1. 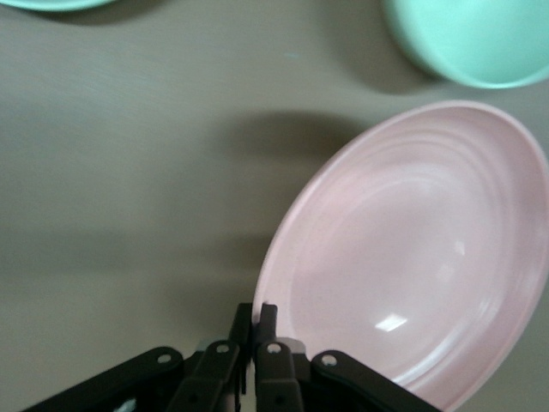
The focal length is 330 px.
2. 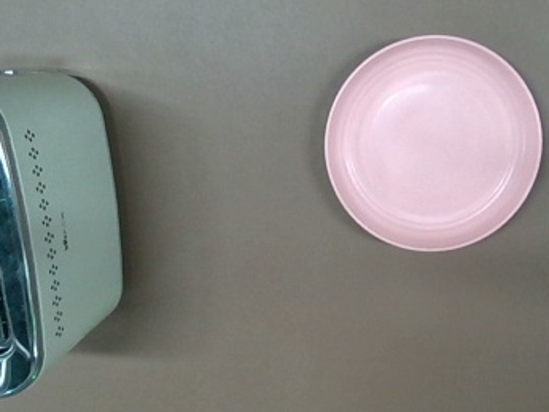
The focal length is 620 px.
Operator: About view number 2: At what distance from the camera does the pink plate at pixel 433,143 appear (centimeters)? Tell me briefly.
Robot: It's roughly 57.4 cm from the lens.
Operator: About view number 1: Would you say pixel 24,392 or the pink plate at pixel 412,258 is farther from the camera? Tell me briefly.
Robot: Pixel 24,392 is further.
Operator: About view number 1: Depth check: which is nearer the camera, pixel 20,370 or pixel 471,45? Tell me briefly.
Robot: The nearer one is pixel 471,45.
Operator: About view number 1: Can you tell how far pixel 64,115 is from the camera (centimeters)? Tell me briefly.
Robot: Maybe 21.2 cm.
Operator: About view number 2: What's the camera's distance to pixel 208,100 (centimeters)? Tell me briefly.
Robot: Roughly 60.4 cm from the viewpoint.
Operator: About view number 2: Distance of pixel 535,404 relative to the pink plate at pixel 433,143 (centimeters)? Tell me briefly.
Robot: It's about 29.6 cm.
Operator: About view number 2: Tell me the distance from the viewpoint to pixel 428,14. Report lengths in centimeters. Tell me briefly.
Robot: 55.3 cm or so.
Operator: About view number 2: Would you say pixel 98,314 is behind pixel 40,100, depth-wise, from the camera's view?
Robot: Yep
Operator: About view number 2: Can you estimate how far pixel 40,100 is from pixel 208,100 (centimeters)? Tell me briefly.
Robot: It comes to 15.1 cm.
